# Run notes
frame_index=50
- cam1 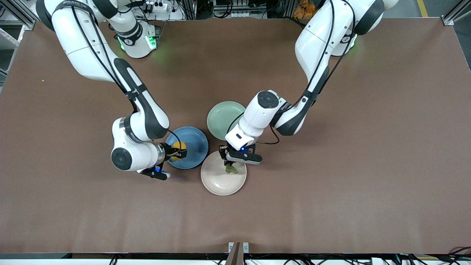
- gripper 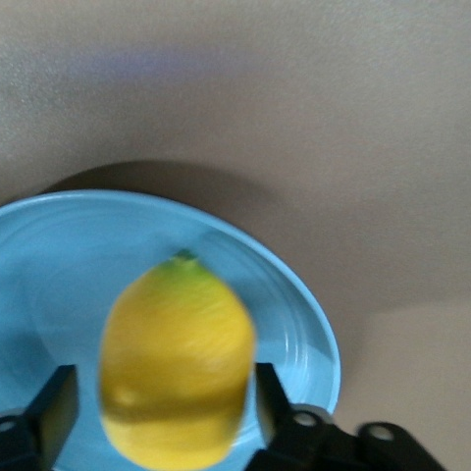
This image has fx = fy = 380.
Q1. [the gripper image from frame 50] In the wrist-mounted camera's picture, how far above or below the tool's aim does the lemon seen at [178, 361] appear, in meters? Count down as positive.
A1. -0.02

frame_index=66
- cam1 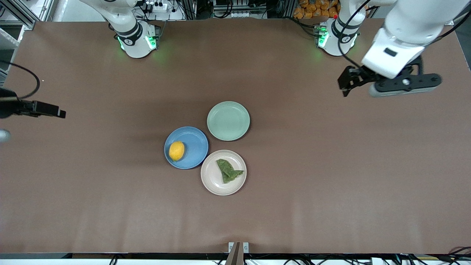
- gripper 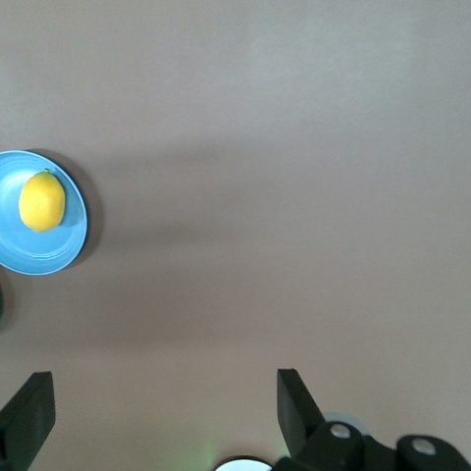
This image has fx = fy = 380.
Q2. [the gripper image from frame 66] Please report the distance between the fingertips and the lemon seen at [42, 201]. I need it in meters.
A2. 0.44

